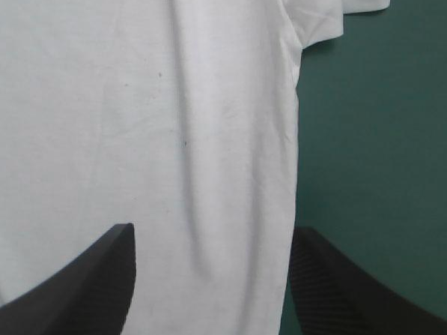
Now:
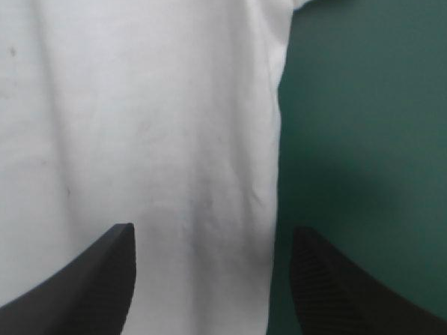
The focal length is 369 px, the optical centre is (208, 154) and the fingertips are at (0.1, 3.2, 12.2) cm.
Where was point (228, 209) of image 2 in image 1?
[272, 148]
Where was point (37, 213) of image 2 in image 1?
[165, 158]
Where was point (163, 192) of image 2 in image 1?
[235, 144]
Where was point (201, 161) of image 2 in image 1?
[256, 126]
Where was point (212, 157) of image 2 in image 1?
[263, 121]
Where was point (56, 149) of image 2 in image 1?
[179, 123]
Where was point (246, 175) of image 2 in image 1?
[282, 127]
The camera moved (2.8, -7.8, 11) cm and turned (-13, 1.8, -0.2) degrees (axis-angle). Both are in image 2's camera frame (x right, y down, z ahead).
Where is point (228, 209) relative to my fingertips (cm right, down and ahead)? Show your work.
In image 1: (272, 148)
Lens distortion: small
Without the rotation = (272, 148) rotated by (13, -1.8, 0.2) degrees = (262, 63)
Shift in y = 63 − 209 = -146 px
Pixels from centre = 63 − 154 = -91 px
Depth = (focal length × move down − pixels from centre × move ahead) ÷ shift = (369 × (-7.8) − (-91) × 11) ÷ (-146) = (-2878.2 − (-1001)) ÷ (-146) = -1877.2 ÷ (-146) = 12.9 cm
Right of the camera = (x − centre x) × depth ÷ focal length = (228 − 208) × 12.9 ÷ 369 = 0.7 cm
Down from the camera = (y − centre y) × depth ÷ focal length = (209 − 154) × 12.9 ÷ 369 = 1.9 cm
Offset = (right, down, depth) − fingertips = (0.7, 1.9, 12.9) − (0.1, 3.2, 12.2) = (0.6, -1.3, 0.7) cm
Is that point where the fingertips would close? maybe
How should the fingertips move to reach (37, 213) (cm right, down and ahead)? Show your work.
In image 1: (165, 158)
Lens distortion: small
Without the rotation = (165, 158) rotated by (13, -1.8, 0.2) degrees = (152, 73)
Shift in y = 73 − 213 = -140 px
Pixels from centre = 73 − 154 = -81 px
Depth = (focal length × move down − pixels from centre × move ahead) ÷ shift = (369 × (-7.8) − (-81) × 11) ÷ (-140) = (-2878.2 − (-891)) ÷ (-140) = -1987.2 ÷ (-140) = 14.2 cm
Right of the camera = (x − centre x) × depth ÷ focal length = (37 − 208) × 14.2 ÷ 369 = -6.6 cm
Down from the camera = (y − centre y) × depth ÷ focal length = (213 − 154) × 14.2 ÷ 369 = 2.3 cm
Offset = (right, down, depth) − fingertips = (-6.6, 2.3, 14.2) − (0.1, 3.2, 12.2) = (-6.7, -0.9, 2.0) cm
Is that point where the fingertips would close? no
